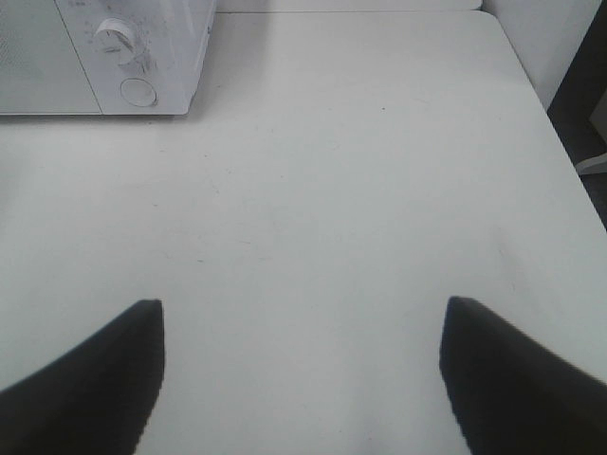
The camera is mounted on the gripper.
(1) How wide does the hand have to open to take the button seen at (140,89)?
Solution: Maybe 3.6 cm.
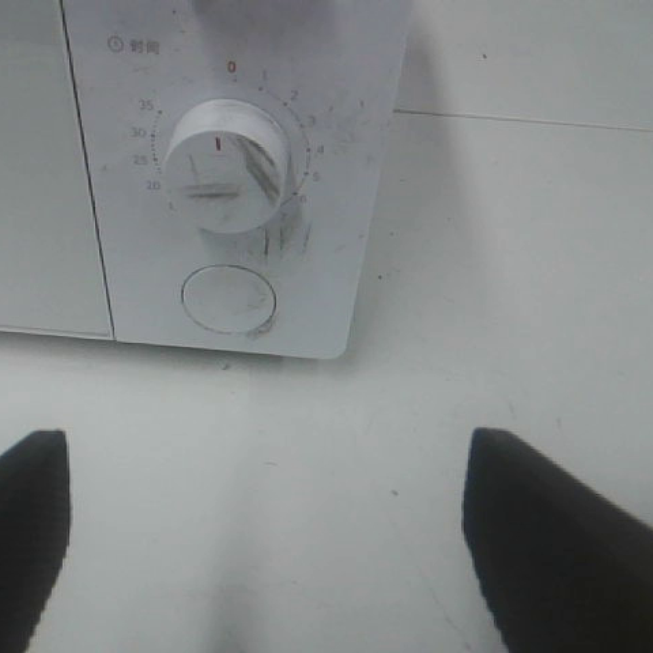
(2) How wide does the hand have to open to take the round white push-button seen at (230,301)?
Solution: Maybe 3.5 cm.
